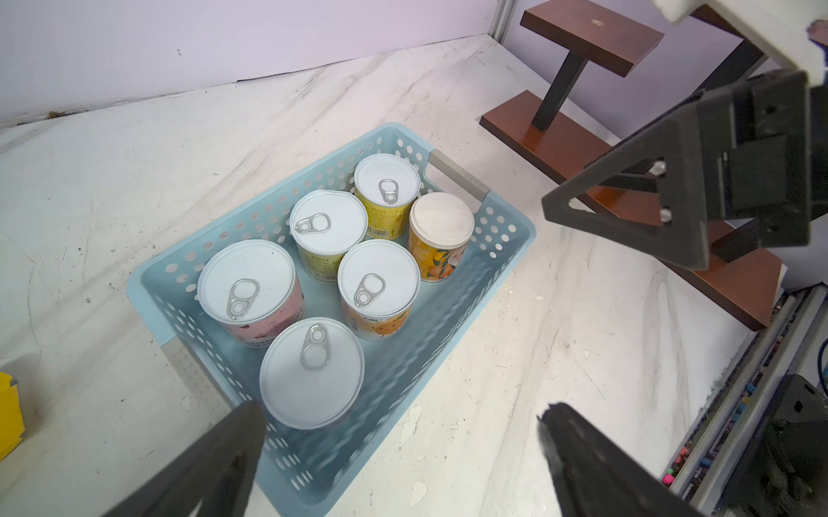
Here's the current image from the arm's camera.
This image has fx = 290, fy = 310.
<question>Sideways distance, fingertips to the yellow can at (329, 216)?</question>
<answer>7.8 cm left.</answer>
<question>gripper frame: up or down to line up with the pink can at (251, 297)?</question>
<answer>Down.</answer>
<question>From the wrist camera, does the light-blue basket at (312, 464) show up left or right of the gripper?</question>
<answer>Left.</answer>
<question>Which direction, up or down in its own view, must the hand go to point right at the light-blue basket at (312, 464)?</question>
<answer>Down.</answer>
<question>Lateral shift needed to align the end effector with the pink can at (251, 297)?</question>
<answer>12.7 cm left.</answer>
